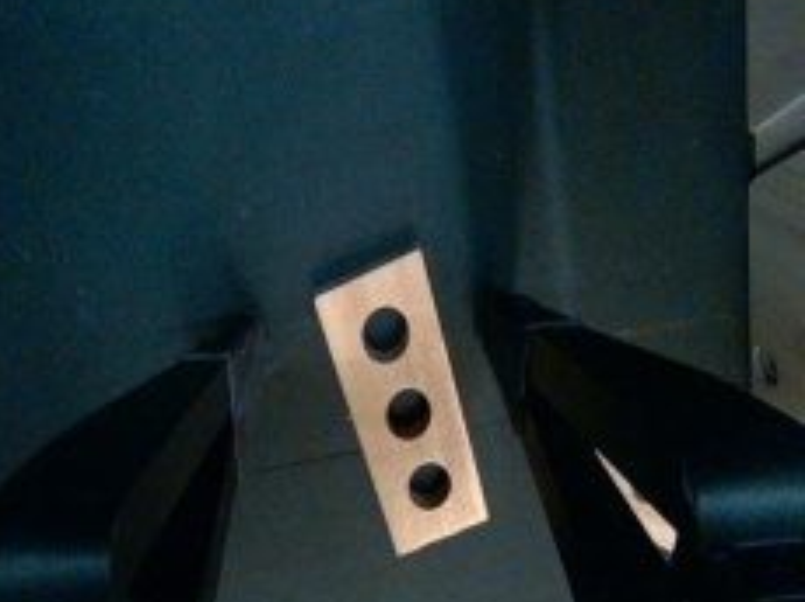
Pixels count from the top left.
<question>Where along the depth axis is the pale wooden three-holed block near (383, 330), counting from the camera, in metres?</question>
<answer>0.146 metres</answer>
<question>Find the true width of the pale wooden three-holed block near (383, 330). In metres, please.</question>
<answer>0.027 metres</answer>
